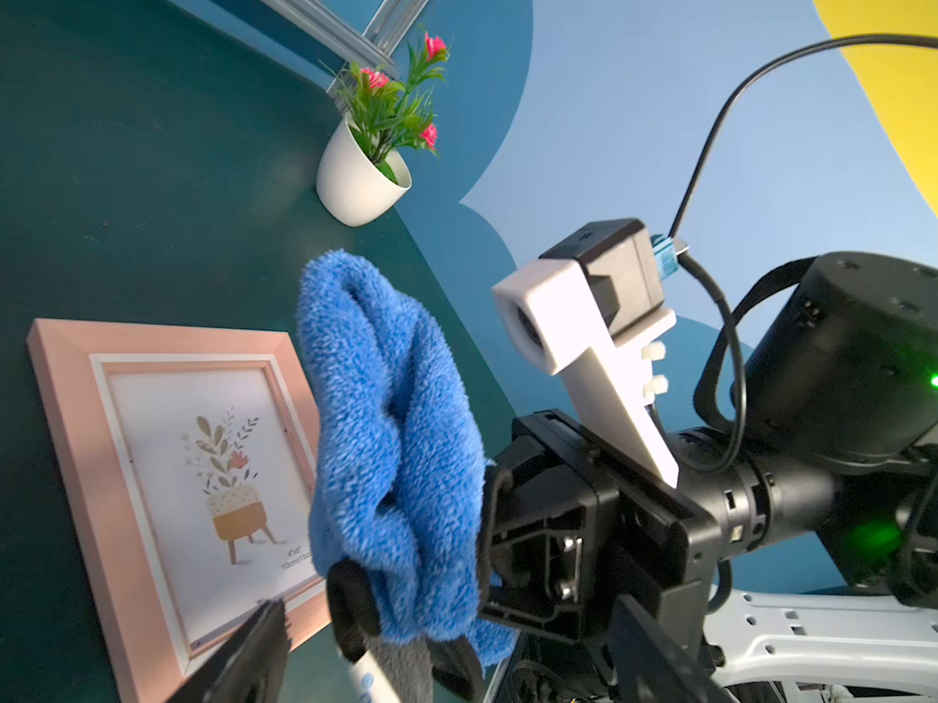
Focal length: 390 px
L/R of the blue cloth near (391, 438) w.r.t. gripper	Left
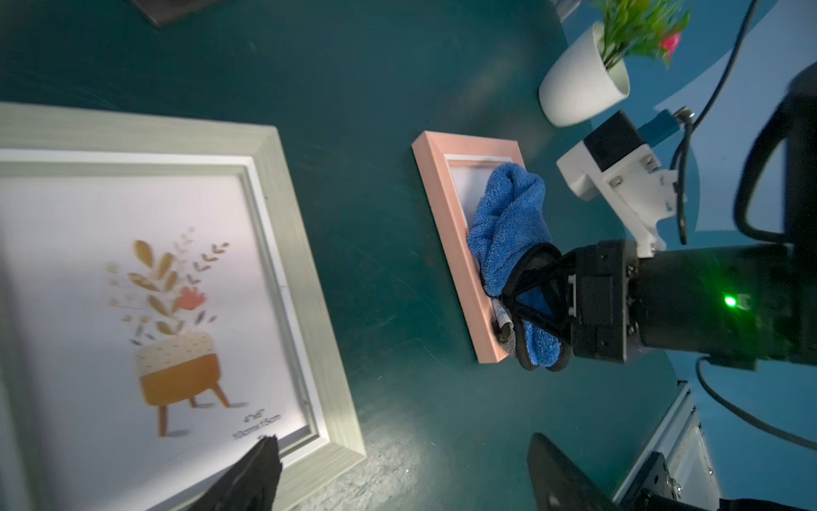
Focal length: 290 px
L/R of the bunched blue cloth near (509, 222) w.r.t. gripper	Right
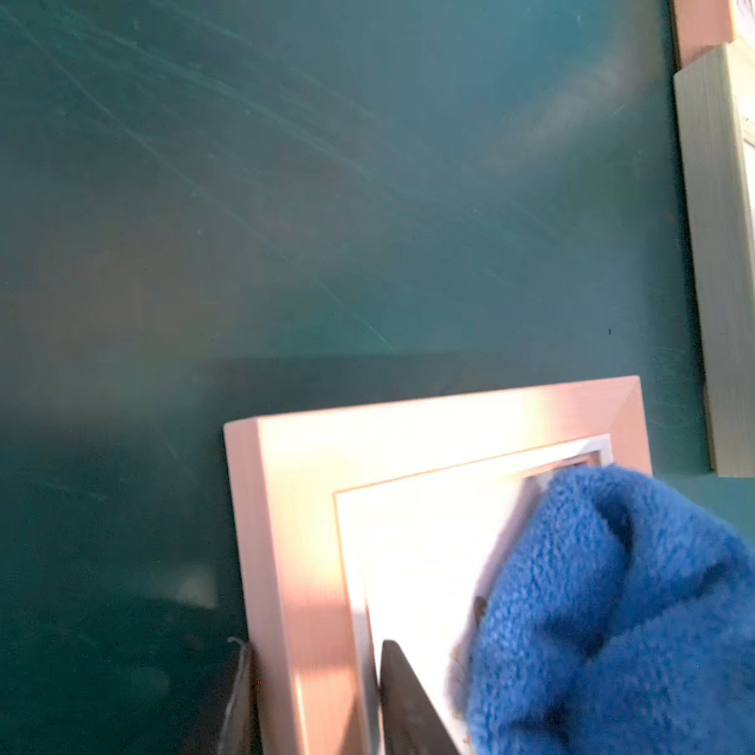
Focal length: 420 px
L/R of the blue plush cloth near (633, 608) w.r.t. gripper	Right
